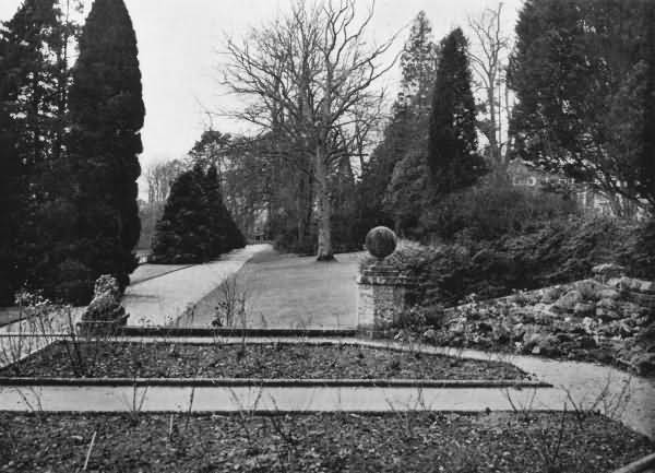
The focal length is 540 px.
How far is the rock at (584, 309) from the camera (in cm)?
794.1
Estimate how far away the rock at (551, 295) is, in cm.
893.8
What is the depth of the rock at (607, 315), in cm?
770.9
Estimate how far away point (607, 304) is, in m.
7.891
